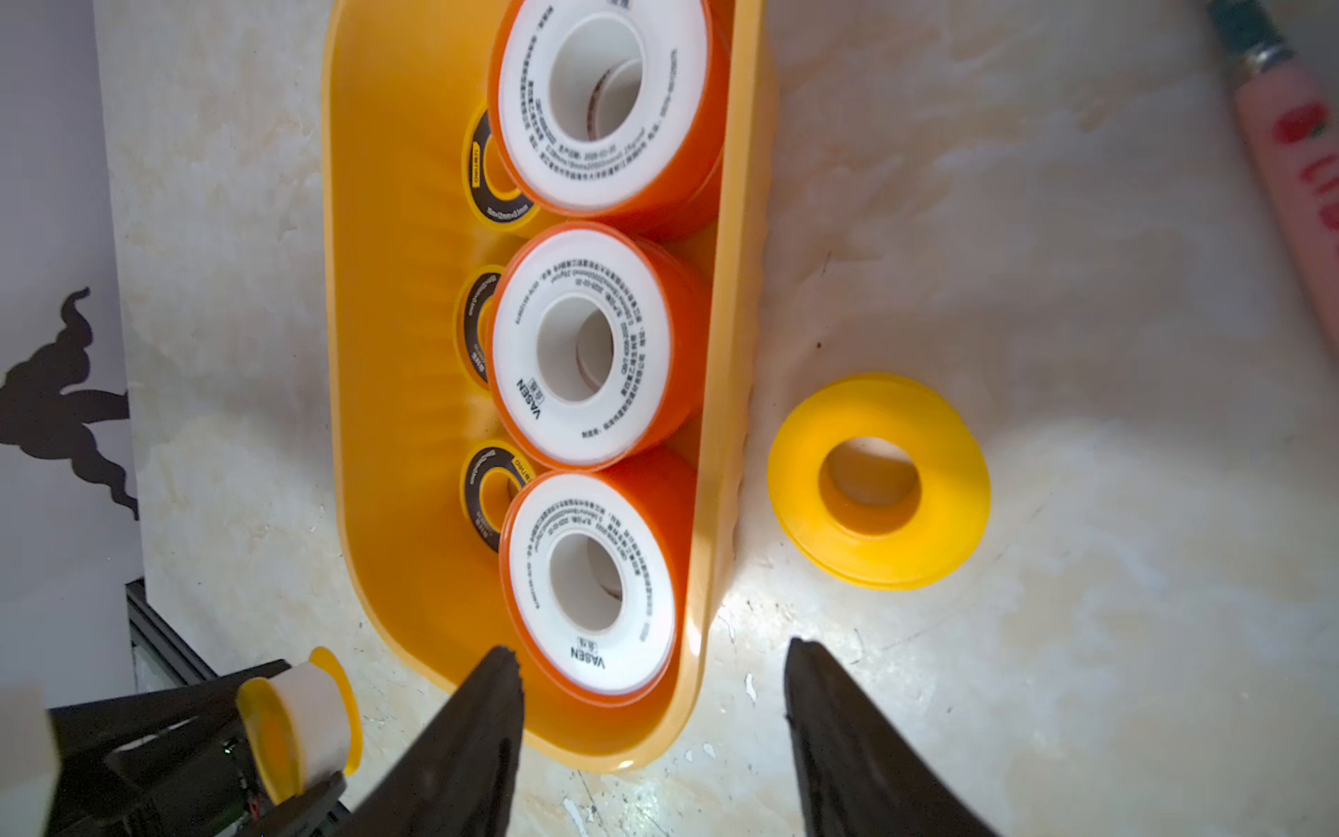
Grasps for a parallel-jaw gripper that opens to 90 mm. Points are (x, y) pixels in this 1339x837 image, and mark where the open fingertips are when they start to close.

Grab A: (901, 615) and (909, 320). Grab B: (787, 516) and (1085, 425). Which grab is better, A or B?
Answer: A

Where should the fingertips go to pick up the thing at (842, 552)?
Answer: [[879, 596], [916, 342]]

